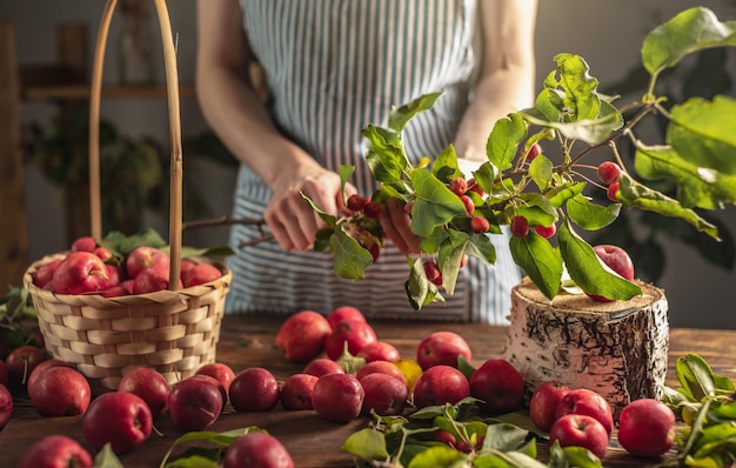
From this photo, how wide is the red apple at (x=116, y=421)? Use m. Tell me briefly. The red apple at (x=116, y=421) is approximately 0.07 m in width.
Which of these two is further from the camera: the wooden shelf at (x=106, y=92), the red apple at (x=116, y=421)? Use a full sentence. Depth comparison of the wooden shelf at (x=106, y=92) and the red apple at (x=116, y=421): the farther is the wooden shelf.
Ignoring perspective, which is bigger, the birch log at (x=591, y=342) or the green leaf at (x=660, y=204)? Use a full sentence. Setting the birch log at (x=591, y=342) against the green leaf at (x=660, y=204), the bigger one is the birch log.
